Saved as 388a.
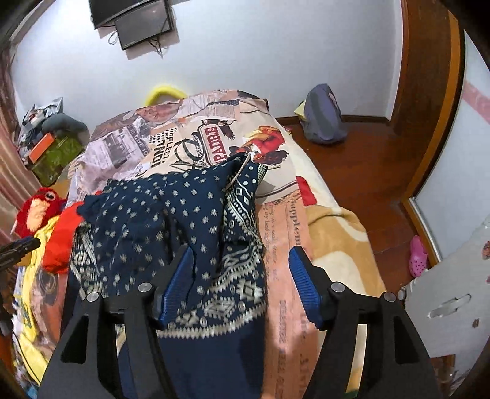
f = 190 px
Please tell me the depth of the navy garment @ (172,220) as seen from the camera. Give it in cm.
approximately 29 centimetres
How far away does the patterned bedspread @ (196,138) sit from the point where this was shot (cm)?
approximately 52 centimetres
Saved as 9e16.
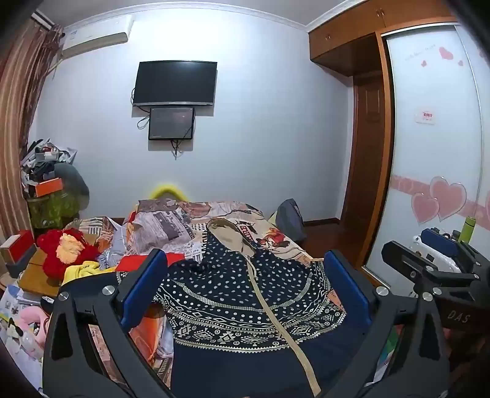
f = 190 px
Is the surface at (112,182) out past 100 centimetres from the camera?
yes
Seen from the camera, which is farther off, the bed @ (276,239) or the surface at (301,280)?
the bed @ (276,239)
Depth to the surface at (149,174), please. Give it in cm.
approximately 155 centimetres
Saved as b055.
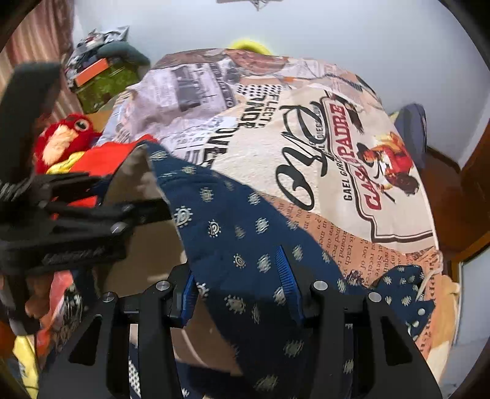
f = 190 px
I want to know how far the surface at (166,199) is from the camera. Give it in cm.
approximately 9 centimetres
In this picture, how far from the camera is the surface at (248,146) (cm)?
approximately 26 centimetres
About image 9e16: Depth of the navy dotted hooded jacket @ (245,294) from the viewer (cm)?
approximately 47 centimetres
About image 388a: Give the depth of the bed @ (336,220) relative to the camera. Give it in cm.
approximately 30 centimetres
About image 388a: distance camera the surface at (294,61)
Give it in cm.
approximately 107 centimetres
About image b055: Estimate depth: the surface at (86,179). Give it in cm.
approximately 13 centimetres
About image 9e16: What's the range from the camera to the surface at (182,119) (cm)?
approximately 144 centimetres
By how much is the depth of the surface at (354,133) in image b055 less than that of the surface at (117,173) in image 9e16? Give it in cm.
113 centimetres
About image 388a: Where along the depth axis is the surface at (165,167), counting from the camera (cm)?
approximately 46 centimetres
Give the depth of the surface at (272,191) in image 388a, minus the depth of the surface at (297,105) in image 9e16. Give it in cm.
-139 centimetres
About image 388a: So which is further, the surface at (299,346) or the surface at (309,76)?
the surface at (309,76)
